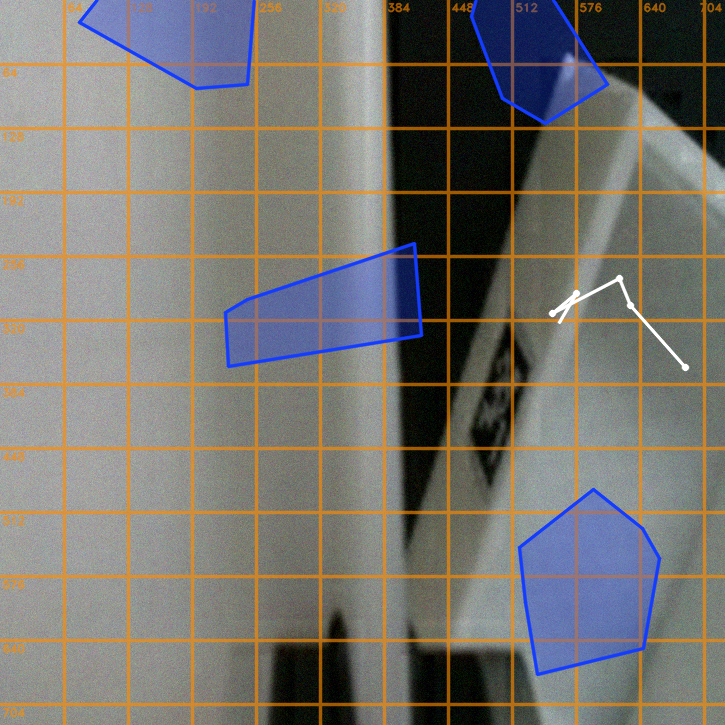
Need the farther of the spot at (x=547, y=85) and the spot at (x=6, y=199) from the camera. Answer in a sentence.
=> Of the spot at (x=547, y=85) and the spot at (x=6, y=199), the one with the larger depth is the spot at (x=547, y=85).
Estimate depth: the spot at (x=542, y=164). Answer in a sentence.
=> The spot at (x=542, y=164) has a depth from the camera of 18.8 centimeters.
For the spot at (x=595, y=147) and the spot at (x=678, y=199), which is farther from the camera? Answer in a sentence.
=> Ranking the spot at (x=595, y=147) and the spot at (x=678, y=199) by depth, the farther comes out as the spot at (x=678, y=199).
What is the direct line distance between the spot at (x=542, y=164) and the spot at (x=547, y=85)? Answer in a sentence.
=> The actual distance between the spot at (x=542, y=164) and the spot at (x=547, y=85) is close to 1.3 centimeters.
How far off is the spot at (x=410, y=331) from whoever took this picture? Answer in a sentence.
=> The distance between the lens and the spot at (x=410, y=331) is 20.2 centimeters.
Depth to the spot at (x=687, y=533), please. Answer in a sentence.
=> Relative to the camera, the spot at (x=687, y=533) sits at a depth of 21.8 centimeters.
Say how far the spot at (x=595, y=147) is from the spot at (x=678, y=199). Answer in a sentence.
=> distance from the spot at (x=595, y=147) to the spot at (x=678, y=199) is roughly 4.8 centimeters
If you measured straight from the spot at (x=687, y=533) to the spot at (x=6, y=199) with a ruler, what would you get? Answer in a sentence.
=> The estimated distance from the spot at (x=6, y=199) to the spot at (x=687, y=533) is 19.5 centimeters.
